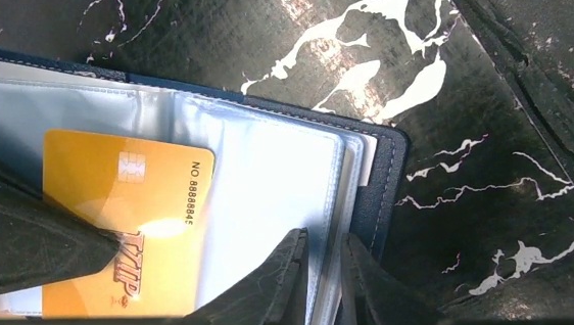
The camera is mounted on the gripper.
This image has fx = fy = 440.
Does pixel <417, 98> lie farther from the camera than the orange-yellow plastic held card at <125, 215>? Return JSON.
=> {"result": false}
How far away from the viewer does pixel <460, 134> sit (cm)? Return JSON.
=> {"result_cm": 13.2}
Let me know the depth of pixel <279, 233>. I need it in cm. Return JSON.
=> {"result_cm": 15.2}
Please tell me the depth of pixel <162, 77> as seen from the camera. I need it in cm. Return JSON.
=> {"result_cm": 16.9}
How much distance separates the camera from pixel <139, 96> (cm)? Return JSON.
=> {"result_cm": 15.6}
